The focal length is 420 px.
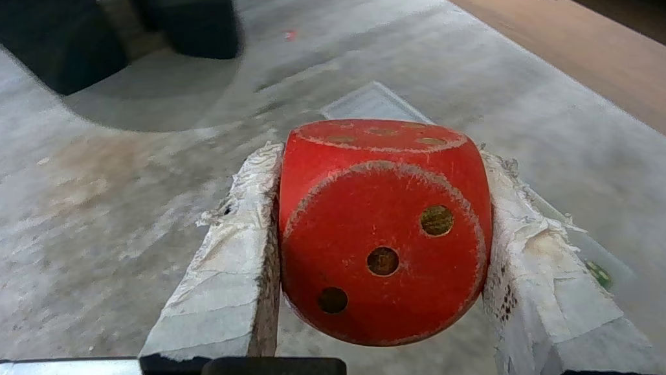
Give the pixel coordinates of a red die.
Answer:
[380, 230]

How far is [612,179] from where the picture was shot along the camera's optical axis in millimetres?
866

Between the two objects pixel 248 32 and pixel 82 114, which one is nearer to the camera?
pixel 82 114

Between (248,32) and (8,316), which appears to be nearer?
(8,316)

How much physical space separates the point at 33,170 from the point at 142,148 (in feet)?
0.915

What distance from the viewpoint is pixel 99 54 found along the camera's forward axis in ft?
4.049

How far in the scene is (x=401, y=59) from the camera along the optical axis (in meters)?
1.196

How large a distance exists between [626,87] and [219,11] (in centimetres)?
109.9

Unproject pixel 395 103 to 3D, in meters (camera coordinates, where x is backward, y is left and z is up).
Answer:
(-1.073, -0.160, 0.216)

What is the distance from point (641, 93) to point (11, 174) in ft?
5.294

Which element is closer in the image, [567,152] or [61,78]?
[567,152]

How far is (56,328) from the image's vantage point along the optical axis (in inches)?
31.01

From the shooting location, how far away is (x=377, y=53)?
122.5 cm

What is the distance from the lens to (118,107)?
1189 millimetres

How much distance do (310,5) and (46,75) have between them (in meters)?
0.843

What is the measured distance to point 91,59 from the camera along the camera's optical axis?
4.027 feet

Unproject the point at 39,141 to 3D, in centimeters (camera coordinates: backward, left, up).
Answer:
(-113.4, 79.8, 12.5)

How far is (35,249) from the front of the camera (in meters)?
0.907
